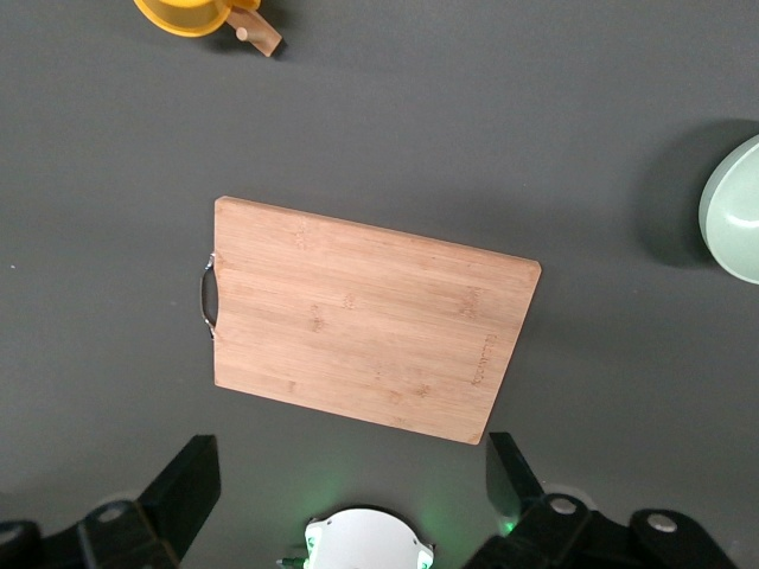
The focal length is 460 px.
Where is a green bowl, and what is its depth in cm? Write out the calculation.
Position in the image: (728, 210)
Edges: (729, 155), (729, 272)
Span in pixels = 272 − 155 = 117 px
Actual span ≈ 9.5 cm
Depth = focal length × actual span ÷ span in pixels = 460 × 9.5 ÷ 117 = 37.4 cm
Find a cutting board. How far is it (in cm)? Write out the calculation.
Position in the image: (357, 320)
Edges: (217, 290), (510, 354)
Span in pixels = √((510 − 217)² + (354 − 290)²) = 300 px
Actual span ≈ 32.6 cm
Depth = focal length × actual span ÷ span in pixels = 460 × 32.6 ÷ 300 = 50.0 cm
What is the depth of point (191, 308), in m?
0.54
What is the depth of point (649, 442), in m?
0.53
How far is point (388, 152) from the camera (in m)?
0.43
